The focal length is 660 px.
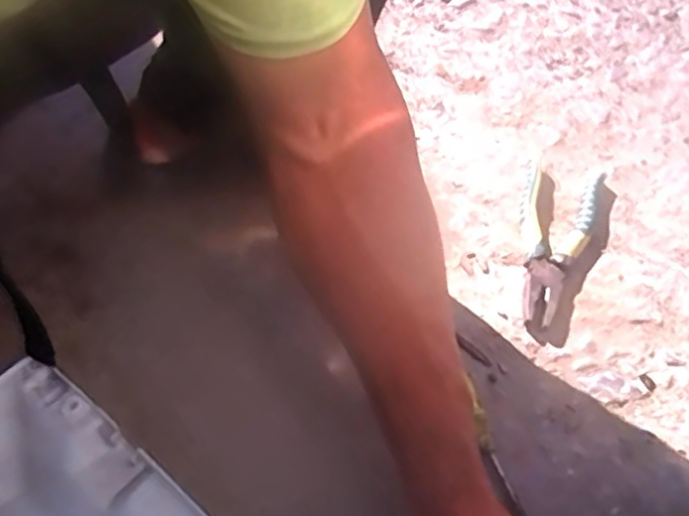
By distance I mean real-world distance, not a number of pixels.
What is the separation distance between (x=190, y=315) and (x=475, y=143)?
345 millimetres

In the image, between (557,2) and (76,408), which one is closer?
(76,408)

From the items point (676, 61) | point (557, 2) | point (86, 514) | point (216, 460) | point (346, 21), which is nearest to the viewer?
point (346, 21)

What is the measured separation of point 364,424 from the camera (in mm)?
514

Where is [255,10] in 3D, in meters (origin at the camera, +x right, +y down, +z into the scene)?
(-0.039, -0.108, 0.288)

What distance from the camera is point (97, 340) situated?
0.547 m

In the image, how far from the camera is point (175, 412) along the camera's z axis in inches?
20.34

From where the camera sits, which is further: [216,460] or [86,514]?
[216,460]

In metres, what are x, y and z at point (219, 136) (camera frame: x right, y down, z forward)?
(-0.107, -0.105, 0.568)

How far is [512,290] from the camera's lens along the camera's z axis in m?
0.576

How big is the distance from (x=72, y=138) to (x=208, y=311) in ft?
0.913

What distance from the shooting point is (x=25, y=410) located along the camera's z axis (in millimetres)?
468

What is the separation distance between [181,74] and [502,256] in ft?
1.061

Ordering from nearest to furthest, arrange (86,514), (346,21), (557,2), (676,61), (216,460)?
(346,21) → (86,514) → (216,460) → (676,61) → (557,2)

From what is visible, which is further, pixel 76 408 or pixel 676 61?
pixel 676 61

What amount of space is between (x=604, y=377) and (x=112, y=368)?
39.3 centimetres

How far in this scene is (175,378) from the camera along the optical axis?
536 mm

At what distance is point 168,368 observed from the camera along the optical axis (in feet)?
1.775

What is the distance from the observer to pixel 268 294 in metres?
0.587

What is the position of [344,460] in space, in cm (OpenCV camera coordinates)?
(0.0, 15.3, 49.8)

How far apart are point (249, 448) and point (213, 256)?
18.8cm

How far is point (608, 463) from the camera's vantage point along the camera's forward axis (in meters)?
0.483

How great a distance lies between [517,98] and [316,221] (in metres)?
0.468
